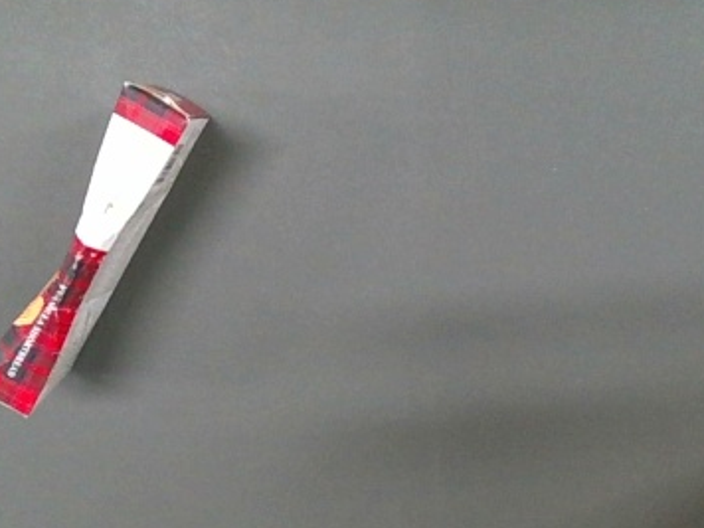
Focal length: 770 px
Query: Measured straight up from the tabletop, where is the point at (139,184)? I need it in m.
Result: approx. 0.106 m
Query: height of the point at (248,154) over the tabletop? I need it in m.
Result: approx. 0.000 m
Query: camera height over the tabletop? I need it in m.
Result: approx. 0.551 m
